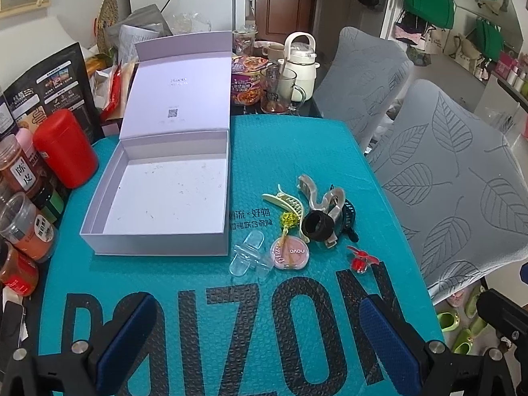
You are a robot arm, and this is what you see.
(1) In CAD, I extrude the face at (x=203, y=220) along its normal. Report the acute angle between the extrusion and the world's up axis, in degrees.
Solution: 1
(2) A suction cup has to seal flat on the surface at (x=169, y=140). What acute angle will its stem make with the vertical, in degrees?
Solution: 86
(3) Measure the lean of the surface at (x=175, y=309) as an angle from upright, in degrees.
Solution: 90
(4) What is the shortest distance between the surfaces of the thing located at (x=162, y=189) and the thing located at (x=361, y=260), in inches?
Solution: 6.7
